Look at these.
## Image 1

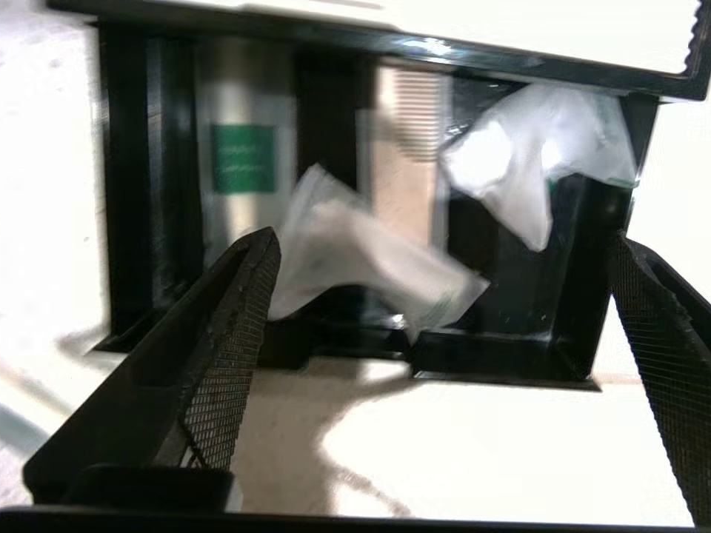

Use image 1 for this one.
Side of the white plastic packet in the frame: right.
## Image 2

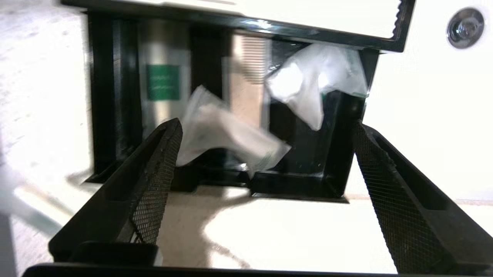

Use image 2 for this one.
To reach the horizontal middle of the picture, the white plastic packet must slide left.
